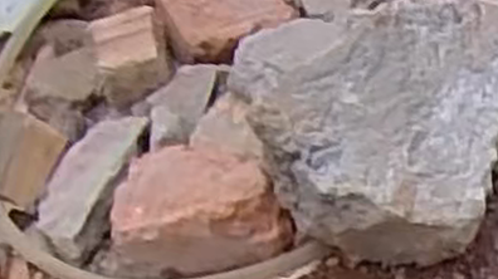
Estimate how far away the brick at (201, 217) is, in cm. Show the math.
Endpoints: (110, 216), (289, 217)
Physical size ≈ 10.6 cm
Apparent size = √((289 − 110)² + (217 − 216)²) = 179 px
Focal length ≈ 970 px
Depth = focal length × physical size / apparent size = 970 × 10.6 / 179 = 57.4 cm
